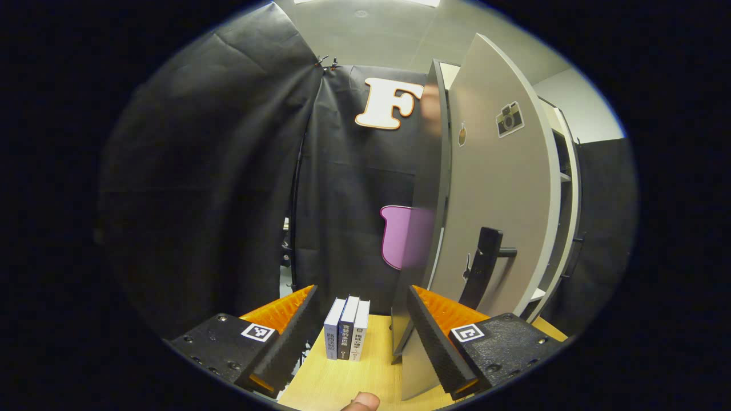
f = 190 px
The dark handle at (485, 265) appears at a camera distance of 11.0 cm.
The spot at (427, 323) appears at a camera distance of 8.5 cm.
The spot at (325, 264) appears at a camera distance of 66.9 cm.
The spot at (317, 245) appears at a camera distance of 64.7 cm.
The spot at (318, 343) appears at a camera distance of 46.7 cm.
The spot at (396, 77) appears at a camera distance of 59.9 cm.
